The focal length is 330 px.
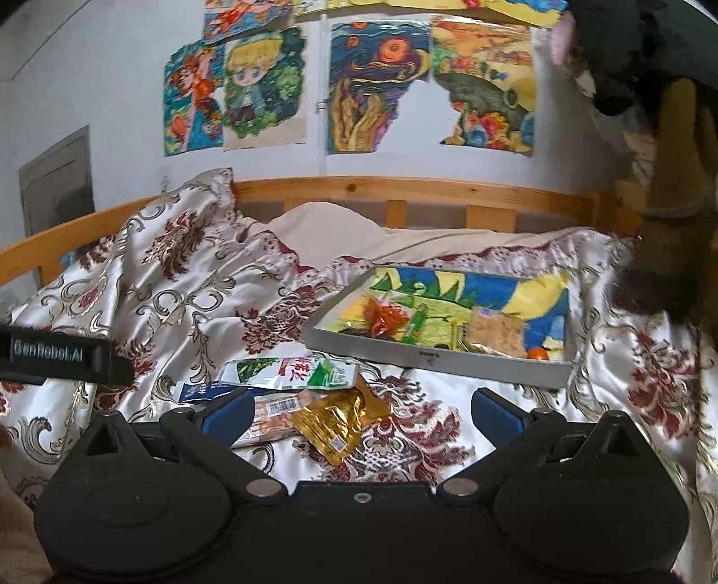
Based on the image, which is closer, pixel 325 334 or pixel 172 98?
pixel 325 334

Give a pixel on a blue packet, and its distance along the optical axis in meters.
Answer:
(198, 390), 0.336 meters

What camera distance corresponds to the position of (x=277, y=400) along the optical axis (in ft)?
1.02

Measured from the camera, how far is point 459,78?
64.8 cm

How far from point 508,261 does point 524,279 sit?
0.08 metres

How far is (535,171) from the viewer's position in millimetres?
704

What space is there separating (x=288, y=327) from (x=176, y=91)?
89.7 centimetres

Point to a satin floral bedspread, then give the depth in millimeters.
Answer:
(157, 279), 508 millimeters

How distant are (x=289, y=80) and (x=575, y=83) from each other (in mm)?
705

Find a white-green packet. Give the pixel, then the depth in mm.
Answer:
(292, 371), 356 mm

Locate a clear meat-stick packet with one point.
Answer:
(276, 416)

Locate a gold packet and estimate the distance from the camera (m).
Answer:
(337, 420), 0.311 m

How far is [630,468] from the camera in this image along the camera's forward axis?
49mm

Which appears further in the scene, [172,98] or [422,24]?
[172,98]

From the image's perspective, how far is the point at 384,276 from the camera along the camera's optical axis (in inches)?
25.10

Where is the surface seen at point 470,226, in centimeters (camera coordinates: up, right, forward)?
(19.5, 24.8, 73.7)

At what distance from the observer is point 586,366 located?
1.158ft

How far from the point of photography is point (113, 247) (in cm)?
45.2

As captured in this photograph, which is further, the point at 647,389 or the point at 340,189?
the point at 340,189

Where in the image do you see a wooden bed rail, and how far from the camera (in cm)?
(404, 189), 73.7 cm

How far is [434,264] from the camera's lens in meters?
0.65

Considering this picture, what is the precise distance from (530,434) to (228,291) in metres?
0.52

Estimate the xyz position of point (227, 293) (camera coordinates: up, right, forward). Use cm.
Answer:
(2.7, -21.9, 51.3)
